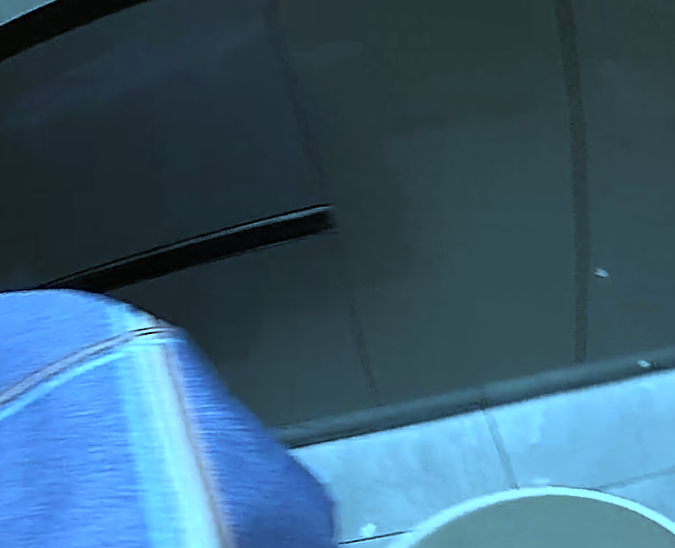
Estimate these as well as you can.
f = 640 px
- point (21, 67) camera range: 0.67 metres
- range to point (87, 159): 0.74 metres
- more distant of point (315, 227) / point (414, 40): point (315, 227)
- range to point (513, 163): 0.79 metres
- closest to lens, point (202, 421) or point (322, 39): point (202, 421)
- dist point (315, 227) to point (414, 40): 0.27 metres
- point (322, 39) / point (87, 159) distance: 0.31 metres
